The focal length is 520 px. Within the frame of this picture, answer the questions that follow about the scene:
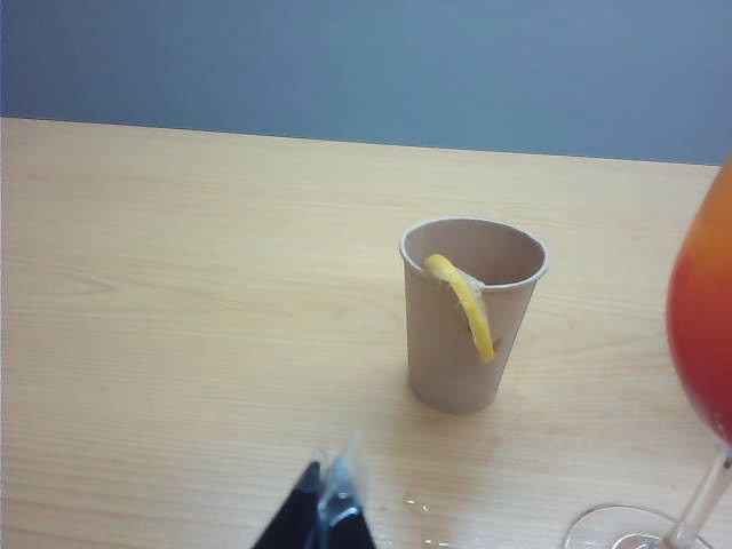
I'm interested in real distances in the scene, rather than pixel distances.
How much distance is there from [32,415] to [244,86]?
515 mm

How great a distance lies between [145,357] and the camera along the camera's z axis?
1.069ft

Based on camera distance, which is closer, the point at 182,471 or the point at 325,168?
the point at 182,471

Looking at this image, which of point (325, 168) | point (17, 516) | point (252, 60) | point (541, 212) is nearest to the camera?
point (17, 516)

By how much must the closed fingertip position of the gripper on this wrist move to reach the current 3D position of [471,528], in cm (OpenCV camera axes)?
(5.3, 7.7, 14.3)

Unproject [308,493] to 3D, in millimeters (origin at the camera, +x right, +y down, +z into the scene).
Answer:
(-11, 36, 85)

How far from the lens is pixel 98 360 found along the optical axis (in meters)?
0.321

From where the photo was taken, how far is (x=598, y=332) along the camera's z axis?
36.6cm

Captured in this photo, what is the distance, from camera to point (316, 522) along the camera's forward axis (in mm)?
83

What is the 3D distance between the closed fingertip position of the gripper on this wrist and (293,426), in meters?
0.197

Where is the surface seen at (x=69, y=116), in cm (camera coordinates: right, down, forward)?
(-42.6, -22.2, 72.6)

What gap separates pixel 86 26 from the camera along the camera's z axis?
66.2cm

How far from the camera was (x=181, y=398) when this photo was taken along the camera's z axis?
29.8 centimetres

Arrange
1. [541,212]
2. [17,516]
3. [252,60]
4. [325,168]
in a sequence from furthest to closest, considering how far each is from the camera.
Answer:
[252,60], [325,168], [541,212], [17,516]

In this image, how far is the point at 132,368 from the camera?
316 millimetres

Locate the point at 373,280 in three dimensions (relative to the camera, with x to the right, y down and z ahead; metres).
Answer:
(-0.002, 0.004, 0.411)

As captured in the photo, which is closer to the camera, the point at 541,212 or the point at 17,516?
the point at 17,516

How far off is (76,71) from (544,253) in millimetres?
695

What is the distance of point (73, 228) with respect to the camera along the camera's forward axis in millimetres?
465

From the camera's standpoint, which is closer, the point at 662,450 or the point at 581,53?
the point at 662,450

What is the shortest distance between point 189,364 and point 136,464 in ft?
0.241

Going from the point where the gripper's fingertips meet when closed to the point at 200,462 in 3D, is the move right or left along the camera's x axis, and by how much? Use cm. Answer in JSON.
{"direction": "left", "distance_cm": 7.8}

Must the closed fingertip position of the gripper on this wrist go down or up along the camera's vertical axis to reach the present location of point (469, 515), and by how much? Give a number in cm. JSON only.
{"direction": "down", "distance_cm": 7.4}

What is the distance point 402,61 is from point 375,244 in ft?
0.997

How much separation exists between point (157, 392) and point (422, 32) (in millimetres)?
521

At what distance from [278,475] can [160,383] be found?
9.9cm

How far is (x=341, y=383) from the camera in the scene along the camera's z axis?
313 mm
